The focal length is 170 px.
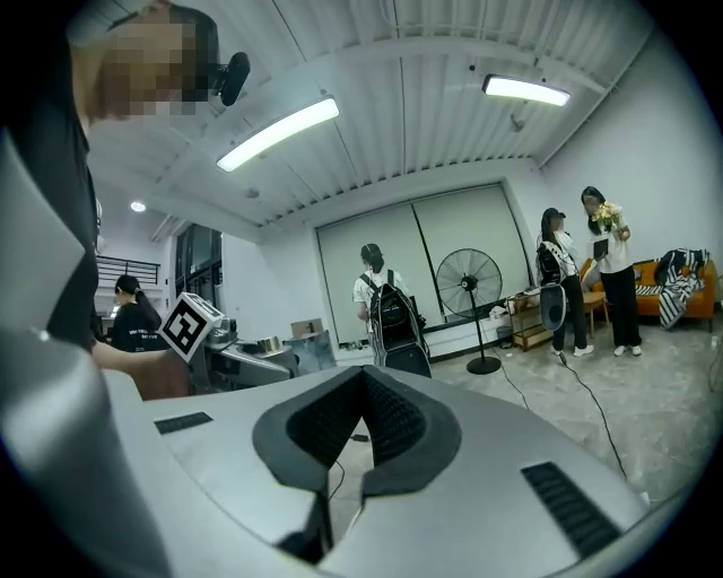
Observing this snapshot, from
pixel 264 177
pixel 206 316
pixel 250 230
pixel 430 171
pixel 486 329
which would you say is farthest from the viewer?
pixel 250 230

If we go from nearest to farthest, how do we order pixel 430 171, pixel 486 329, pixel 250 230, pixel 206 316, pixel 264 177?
1. pixel 206 316
2. pixel 264 177
3. pixel 486 329
4. pixel 430 171
5. pixel 250 230

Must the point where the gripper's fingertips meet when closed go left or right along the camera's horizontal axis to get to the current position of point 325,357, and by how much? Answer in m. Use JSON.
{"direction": "left", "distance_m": 0.538}

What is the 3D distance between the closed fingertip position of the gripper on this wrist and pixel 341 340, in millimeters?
2926

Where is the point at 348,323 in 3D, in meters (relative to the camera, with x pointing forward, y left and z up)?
(2.848, 0.256, -0.679)

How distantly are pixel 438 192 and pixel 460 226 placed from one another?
2.274 ft

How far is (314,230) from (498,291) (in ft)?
9.805

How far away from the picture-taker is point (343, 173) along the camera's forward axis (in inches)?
89.90

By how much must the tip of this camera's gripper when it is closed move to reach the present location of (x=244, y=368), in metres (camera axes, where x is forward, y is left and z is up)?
(0.070, 0.141, -0.054)

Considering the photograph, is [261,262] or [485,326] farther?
[261,262]

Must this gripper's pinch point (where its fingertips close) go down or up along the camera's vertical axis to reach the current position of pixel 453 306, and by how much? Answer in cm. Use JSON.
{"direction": "down", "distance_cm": 22.5}

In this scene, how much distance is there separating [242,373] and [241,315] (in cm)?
383.6

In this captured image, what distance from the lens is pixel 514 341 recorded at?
187.9cm

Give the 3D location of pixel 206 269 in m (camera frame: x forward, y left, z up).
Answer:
(3.846, 4.442, 0.396)

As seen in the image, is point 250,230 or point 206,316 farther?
point 250,230

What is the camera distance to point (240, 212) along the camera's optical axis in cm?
247.0

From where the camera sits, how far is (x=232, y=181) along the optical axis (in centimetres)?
176.9

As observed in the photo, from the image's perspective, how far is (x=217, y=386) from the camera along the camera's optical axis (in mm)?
171

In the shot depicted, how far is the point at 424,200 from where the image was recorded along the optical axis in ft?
8.927

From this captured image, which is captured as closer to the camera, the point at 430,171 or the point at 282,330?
the point at 430,171

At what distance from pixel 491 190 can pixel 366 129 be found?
8.079 feet

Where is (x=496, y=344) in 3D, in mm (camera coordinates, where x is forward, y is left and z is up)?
(2127, -1995, -928)

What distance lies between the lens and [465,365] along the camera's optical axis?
1.936 meters

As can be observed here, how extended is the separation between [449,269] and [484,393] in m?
1.370

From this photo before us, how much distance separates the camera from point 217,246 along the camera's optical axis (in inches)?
150.08

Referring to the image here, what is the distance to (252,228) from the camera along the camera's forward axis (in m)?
2.912

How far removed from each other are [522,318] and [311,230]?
3627 mm
